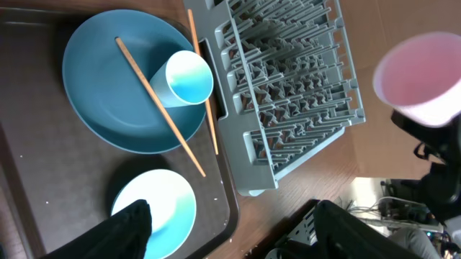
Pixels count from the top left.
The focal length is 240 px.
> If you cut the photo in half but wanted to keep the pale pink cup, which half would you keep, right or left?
Right
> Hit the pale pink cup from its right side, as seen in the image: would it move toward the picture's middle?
Yes
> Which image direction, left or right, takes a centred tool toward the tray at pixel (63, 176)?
Left
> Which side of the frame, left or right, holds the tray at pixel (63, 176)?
Left
